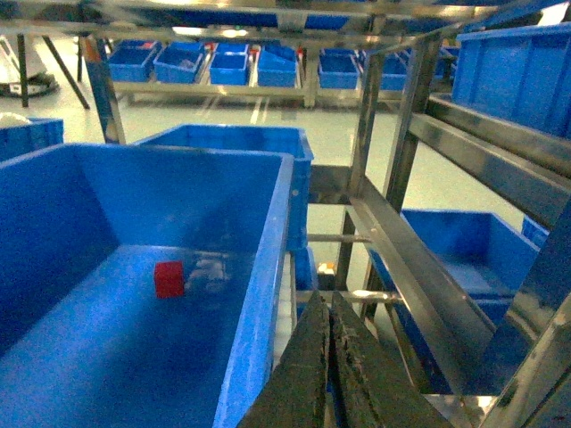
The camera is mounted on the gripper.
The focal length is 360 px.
### Give me the width of the matte red magnetic block at (169, 278), please.
a: 13 millimeters
b: 60 millimeters
c: 36 millimeters
d: 22 millimeters
c

### Which is further into the scene, the blue crate at (514, 70) or the matte red magnetic block at (169, 278)?
a: the blue crate
b: the matte red magnetic block
a

